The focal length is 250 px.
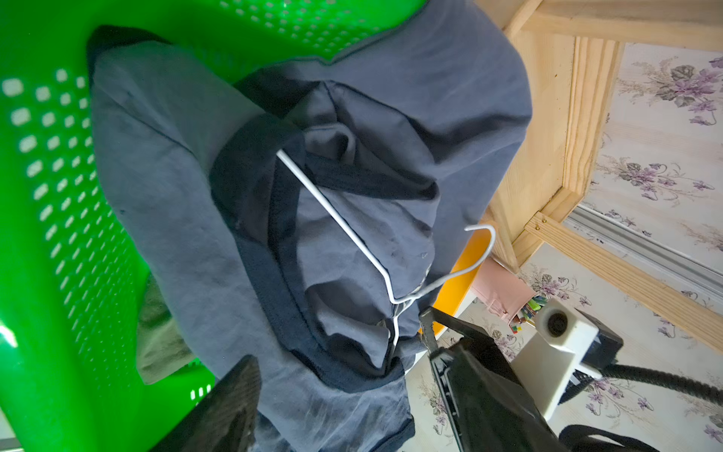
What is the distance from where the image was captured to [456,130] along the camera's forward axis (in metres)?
0.163

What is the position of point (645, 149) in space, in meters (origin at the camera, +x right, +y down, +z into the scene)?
(0.539, -0.129, 0.473)

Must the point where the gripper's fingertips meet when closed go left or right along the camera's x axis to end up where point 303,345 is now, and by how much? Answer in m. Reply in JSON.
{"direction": "left", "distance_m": 0.033}

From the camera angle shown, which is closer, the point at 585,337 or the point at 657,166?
the point at 585,337

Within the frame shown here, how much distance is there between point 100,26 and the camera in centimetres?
9.5

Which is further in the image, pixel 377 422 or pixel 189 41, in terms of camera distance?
pixel 377 422

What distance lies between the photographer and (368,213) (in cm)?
15.2

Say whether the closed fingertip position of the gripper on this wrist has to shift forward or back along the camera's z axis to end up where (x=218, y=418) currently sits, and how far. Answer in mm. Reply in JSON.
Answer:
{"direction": "back", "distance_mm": 27}

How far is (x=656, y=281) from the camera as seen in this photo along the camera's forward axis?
1.519 feet

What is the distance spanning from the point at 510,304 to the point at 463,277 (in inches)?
7.68

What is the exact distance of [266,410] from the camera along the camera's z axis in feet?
0.507

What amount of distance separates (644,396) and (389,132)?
2.811 ft

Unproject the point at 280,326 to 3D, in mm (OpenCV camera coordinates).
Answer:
(-44, 55, 145)

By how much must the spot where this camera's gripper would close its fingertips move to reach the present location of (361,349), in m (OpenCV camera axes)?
(0.003, 0.040, 0.098)

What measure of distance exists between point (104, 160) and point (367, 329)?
0.172 metres

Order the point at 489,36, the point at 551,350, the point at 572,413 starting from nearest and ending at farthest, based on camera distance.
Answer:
the point at 489,36
the point at 551,350
the point at 572,413

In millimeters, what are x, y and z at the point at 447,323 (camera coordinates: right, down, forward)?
(97, 101, 273)

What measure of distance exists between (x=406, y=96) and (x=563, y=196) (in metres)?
0.649

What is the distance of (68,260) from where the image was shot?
0.097 m

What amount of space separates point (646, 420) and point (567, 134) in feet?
2.034

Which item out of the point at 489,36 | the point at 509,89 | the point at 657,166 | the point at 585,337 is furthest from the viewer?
the point at 657,166

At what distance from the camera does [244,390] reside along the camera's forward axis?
0.083 meters

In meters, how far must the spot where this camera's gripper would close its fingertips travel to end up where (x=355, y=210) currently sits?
0.078

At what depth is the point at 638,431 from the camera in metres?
0.556

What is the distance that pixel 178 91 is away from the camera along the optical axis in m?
0.094

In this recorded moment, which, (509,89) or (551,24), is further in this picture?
(551,24)

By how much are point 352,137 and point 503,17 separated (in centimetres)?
15.8
